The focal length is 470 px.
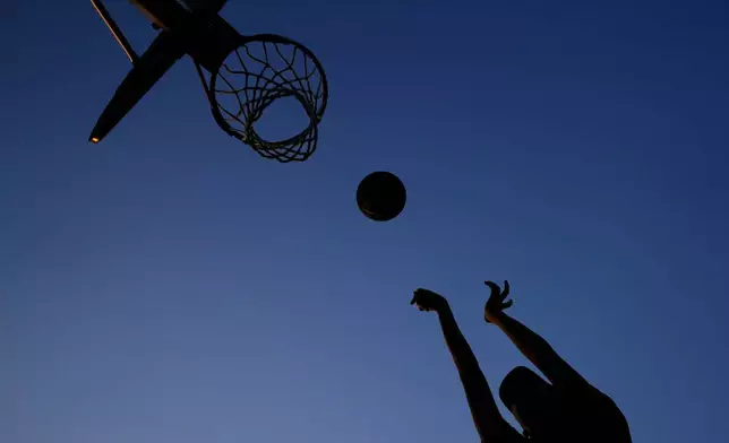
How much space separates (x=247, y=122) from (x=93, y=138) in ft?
6.09

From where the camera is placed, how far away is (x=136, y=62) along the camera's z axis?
5.85 m

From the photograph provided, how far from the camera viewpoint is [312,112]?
641cm

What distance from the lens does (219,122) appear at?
6.38 meters

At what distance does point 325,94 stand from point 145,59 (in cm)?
230

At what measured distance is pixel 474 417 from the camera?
86.1 inches

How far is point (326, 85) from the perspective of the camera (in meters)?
6.56

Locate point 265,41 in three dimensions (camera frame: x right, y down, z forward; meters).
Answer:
(-1.23, -2.25, 5.88)

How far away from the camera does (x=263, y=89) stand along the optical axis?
615cm

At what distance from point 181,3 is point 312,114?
6.59 ft

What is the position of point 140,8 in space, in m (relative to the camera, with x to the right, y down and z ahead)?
(-2.43, -2.32, 5.14)

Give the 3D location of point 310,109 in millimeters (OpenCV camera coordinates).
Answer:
(-738, -1545, 6473)

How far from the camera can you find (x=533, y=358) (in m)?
2.27

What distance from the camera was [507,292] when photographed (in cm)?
290

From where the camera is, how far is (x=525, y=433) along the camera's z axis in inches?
85.5
